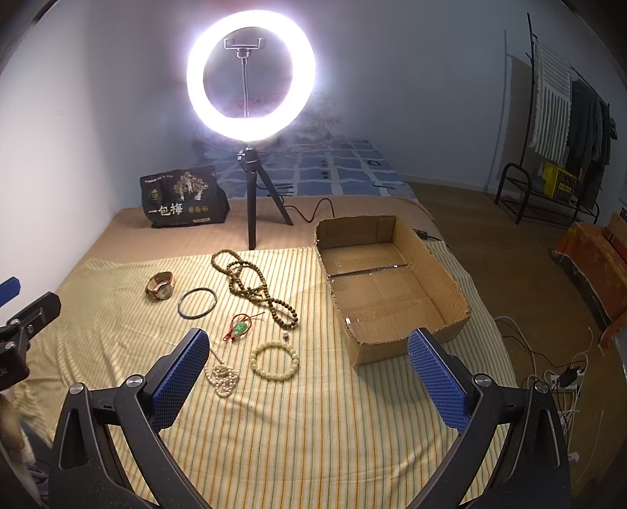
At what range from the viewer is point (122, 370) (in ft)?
0.84

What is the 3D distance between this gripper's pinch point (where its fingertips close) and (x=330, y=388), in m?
0.18

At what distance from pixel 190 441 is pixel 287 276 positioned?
30.1cm

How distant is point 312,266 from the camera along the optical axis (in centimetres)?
43.2

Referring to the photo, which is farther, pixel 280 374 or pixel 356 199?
pixel 356 199

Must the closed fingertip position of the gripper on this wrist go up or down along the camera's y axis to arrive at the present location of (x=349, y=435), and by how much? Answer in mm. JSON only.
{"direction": "down", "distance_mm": 156}

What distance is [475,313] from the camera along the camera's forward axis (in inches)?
13.01

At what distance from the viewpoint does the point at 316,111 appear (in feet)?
3.27

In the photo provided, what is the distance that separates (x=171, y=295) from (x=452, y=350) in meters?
0.47

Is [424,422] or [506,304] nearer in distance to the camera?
[424,422]

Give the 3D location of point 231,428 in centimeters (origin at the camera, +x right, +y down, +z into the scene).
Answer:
(-8.7, 19.2, 21.7)

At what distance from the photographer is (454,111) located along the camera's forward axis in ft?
4.21

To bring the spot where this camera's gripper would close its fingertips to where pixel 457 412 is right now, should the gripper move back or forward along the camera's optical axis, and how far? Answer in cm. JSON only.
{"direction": "back", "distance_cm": 7.3}

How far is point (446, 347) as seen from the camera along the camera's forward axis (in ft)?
0.95

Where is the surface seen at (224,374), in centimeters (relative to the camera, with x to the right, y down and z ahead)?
(-10.6, 14.6, 27.0)

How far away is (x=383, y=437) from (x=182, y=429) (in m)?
0.23

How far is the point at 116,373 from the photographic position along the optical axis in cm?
24.7

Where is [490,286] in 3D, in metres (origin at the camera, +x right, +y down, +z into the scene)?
(0.779, 0.111, 0.813)

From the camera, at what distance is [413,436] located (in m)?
0.20

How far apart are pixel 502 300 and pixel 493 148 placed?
1464 mm

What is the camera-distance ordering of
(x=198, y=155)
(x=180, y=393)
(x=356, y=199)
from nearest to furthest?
1. (x=180, y=393)
2. (x=356, y=199)
3. (x=198, y=155)

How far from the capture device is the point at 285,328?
0.33 meters

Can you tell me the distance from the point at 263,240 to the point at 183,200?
0.24m

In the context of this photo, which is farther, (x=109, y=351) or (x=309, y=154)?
(x=309, y=154)

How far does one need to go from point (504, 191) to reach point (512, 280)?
127.2 centimetres

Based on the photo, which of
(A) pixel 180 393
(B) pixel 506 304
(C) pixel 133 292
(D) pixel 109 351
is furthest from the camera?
(B) pixel 506 304

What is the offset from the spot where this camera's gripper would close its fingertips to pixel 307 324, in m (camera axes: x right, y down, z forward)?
(-0.003, 0.054, 0.206)
